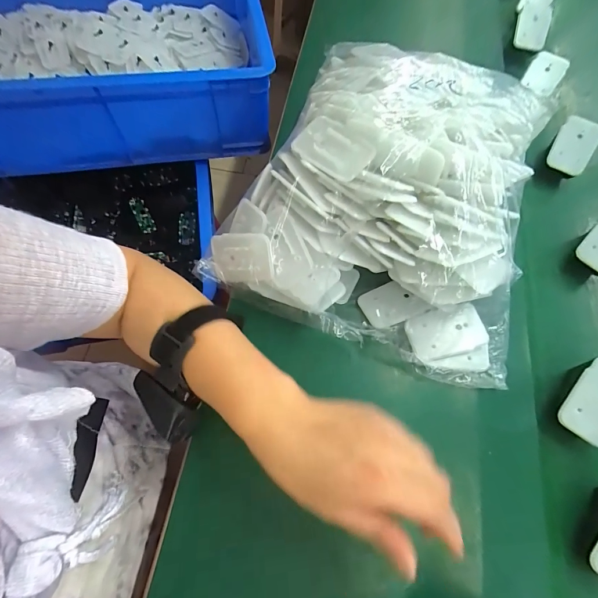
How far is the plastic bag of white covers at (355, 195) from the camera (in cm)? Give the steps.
Opposite edges: (201, 258), (503, 387)
True size ≈ 31.3 cm
Size in the image = sqrt((503 - 201)^2 + (387 - 258)^2) = 328 px
Focal length ≈ 330 px
Distance = focal length * true size / size in the image = 330 * 31.3 / 328 = 31.5 cm
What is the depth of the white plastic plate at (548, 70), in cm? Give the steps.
Opposite edges: (556, 54), (535, 92)
True size ≈ 5.6 cm
Size in the image = sqrt((556 - 535)^2 + (92 - 54)^2) = 43 px
Distance = focal length * true size / size in the image = 330 * 5.6 / 43 = 43.0 cm
